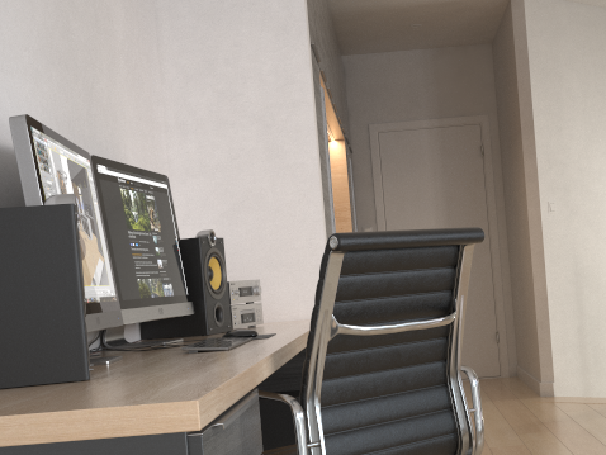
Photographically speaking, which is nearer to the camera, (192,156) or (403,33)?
(192,156)

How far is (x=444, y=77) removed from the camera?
9108mm

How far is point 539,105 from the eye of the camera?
7.51 m

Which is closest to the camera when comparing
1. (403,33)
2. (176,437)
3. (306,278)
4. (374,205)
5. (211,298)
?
(176,437)

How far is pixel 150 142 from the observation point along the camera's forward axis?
4295 millimetres

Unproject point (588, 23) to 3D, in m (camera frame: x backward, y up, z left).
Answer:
(-7.95, 1.45, -2.03)

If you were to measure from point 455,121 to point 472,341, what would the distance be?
1787 mm

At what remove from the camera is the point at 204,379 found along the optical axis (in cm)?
188

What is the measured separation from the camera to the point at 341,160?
792cm

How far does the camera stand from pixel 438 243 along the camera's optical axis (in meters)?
2.48

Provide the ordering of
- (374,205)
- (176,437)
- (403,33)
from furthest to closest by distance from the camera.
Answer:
(374,205)
(403,33)
(176,437)

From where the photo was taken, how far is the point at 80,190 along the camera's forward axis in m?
2.79

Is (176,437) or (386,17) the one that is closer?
(176,437)

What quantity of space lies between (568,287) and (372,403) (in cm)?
532

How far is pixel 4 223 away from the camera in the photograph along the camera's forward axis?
6.82ft

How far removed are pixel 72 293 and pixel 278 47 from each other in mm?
2657

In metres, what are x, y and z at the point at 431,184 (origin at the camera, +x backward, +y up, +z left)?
(-9.08, 0.35, -1.04)

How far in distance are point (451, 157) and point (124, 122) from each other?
5471 millimetres

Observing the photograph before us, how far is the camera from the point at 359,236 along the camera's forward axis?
2.32m

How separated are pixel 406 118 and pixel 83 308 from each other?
23.7 feet

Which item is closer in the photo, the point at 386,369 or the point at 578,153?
the point at 386,369

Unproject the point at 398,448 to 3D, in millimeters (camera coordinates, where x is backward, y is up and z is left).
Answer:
(-2518, -500, -216)

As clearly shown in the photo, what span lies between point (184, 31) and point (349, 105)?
15.2ft
